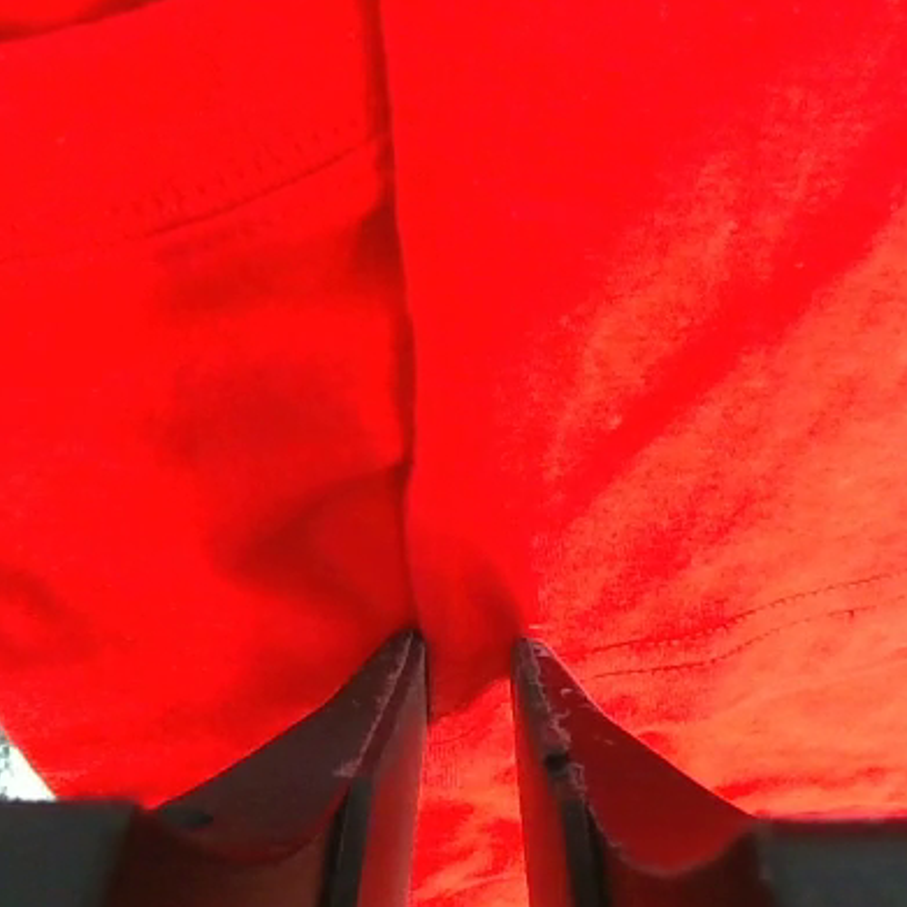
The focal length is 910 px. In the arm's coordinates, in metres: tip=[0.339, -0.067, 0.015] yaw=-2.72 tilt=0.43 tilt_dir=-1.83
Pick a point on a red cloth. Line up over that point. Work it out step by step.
Red cloth: at (465, 652)
Where the gripper would land: (463, 658)
Gap right in the picture ≈ 0.000 m
Gap up in the picture ≈ 0.001 m
Picture right, in the arm's axes = (cos(yaw), sin(yaw)) = (cos(-2.72), sin(-2.72)) = (-0.912, -0.409)
Picture up, in the arm's axes = (-sin(yaw), cos(yaw)) = (0.409, -0.912)
Move = gap right × picture right + gap up × picture up = 0.000 × (-0.912, -0.409) + 0.001 × (0.409, -0.912) = (0.000, -0.001) m
Target = tip + move = (0.339, -0.067) + (0.000, -0.001) = (0.339, -0.068) m
Length of the move = √(0.000² + (-0.001)²) = 0.001 m
Lined up before moving (within 0.02 m)? 0.001 < 0.02, so yes
